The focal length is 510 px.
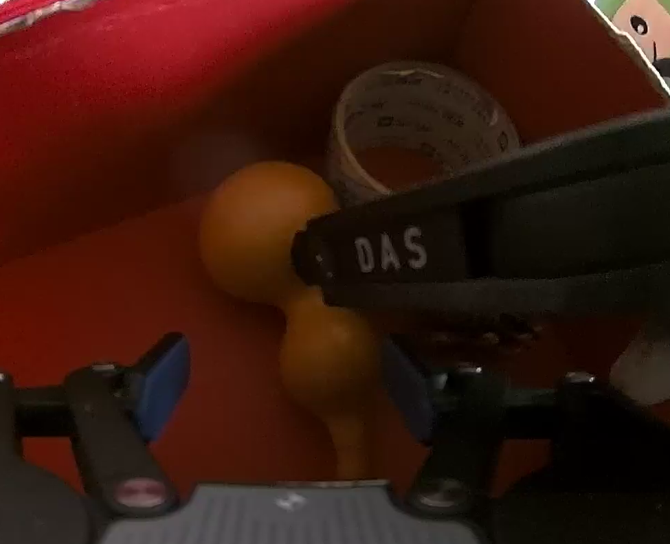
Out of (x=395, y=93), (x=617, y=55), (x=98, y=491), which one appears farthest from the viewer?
(x=395, y=93)

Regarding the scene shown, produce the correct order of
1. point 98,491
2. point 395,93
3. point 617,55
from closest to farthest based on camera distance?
point 98,491, point 617,55, point 395,93

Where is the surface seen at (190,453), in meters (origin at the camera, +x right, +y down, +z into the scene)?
(-0.051, 0.067, 0.174)

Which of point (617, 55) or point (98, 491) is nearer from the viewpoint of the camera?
point (98, 491)

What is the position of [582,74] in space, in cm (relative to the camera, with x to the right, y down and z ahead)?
(9.2, -6.9, 16.1)

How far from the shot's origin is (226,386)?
187 mm

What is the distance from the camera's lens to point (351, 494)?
0.07m

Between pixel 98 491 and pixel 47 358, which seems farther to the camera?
pixel 47 358

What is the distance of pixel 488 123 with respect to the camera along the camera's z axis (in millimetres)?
204

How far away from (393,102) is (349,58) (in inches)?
1.15

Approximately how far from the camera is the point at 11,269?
183 mm

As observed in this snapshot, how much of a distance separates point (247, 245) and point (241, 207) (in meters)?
0.01

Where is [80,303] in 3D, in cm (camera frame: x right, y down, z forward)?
(-10.0, 1.4, 18.6)

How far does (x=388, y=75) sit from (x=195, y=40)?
8.3 centimetres

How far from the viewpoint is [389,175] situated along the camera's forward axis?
8.84 inches

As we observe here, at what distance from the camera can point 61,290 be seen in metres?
0.19

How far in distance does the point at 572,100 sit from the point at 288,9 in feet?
0.36

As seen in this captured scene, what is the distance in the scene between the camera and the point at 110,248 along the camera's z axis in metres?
0.20

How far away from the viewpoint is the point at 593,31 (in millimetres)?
148

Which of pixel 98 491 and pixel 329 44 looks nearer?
pixel 98 491

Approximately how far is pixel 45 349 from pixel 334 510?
160mm

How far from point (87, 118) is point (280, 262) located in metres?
0.08

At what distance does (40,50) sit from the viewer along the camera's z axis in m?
0.12
